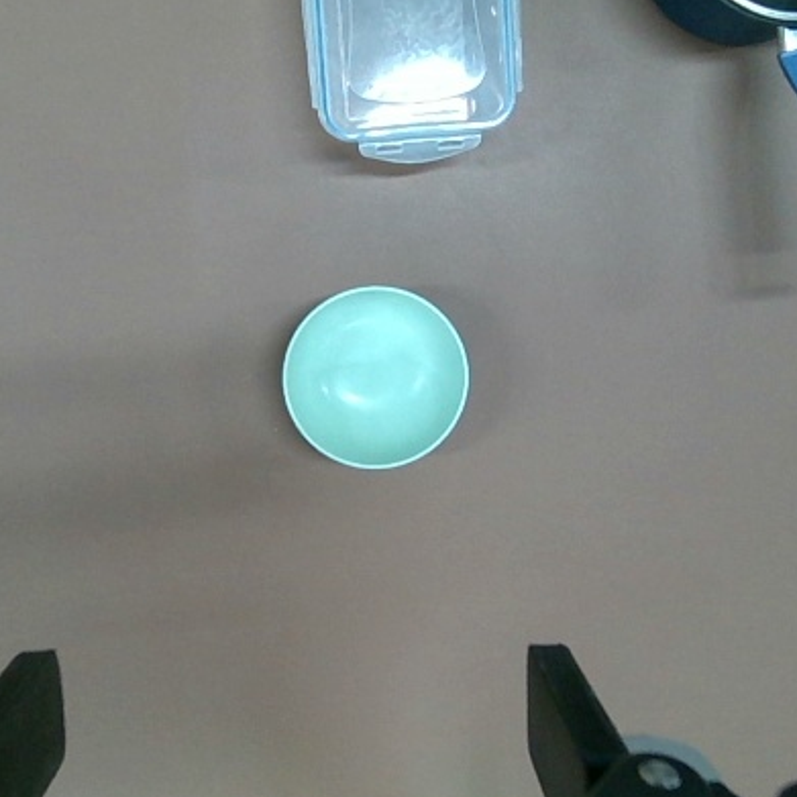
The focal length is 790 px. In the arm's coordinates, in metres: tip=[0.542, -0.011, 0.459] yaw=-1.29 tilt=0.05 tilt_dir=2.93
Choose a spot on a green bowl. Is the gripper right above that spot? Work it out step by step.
Green bowl: pixel (376, 365)
Going straight down, the gripper lands at: (340, 361)
Offset right in the picture ≈ 0.027 m
Offset up in the picture ≈ -0.004 m
Picture right, in the arm's axes = (cos(yaw), sin(yaw)) = (cos(-1.29), sin(-1.29)) = (0.277, -0.961)
Picture up, in the arm's axes = (-sin(yaw), cos(yaw)) = (0.961, 0.277)
Move = offset right × picture right + offset up × picture up = 0.027 × (0.277, -0.961) + (-0.004) × (0.961, 0.277) = (0.004, -0.027) m
New position = tip + move = (0.542, -0.011) + (0.004, -0.027) = (0.546, -0.038) m
Distance to move = √(0.004² + (-0.027)²) = 0.027 m
Lined up (within 0.02 m)? 0.027 ≥ 0.02, so no
